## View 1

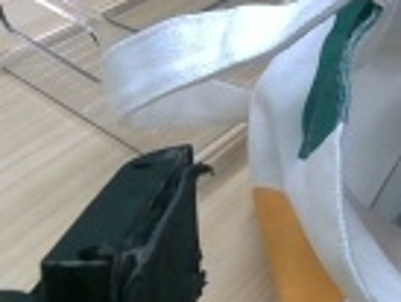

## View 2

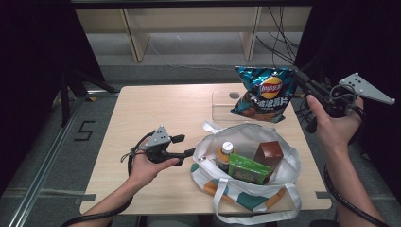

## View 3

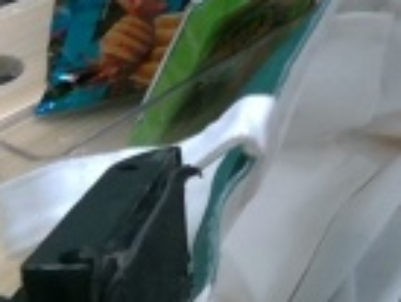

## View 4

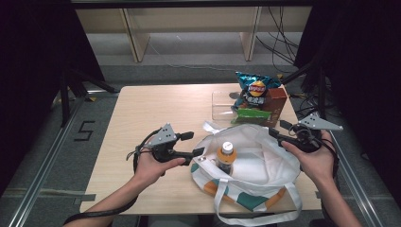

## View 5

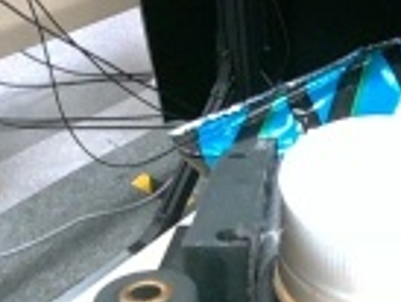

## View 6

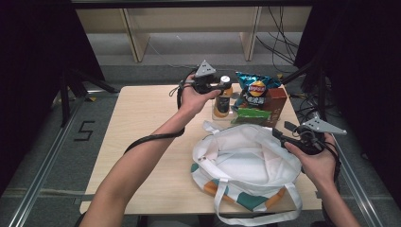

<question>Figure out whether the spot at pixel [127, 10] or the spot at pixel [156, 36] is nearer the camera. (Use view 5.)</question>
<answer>spot at pixel [156, 36]</answer>
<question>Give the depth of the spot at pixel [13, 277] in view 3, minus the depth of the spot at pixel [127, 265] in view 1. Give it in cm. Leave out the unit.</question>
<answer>25.6</answer>
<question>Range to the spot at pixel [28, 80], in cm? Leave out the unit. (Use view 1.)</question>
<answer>38.0</answer>
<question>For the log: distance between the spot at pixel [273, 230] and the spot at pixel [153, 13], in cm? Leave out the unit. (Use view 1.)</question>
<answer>25.2</answer>
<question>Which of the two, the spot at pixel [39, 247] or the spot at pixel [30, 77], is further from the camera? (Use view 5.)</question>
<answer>spot at pixel [30, 77]</answer>
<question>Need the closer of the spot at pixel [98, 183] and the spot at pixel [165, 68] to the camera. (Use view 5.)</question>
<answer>spot at pixel [165, 68]</answer>
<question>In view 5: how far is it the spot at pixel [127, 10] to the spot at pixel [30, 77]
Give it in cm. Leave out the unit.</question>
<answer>59.8</answer>
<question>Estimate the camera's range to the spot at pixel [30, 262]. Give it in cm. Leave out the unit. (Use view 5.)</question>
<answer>147.6</answer>
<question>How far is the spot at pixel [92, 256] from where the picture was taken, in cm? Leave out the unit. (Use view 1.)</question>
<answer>7.1</answer>
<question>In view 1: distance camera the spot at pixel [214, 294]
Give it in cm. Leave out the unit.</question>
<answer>26.2</answer>
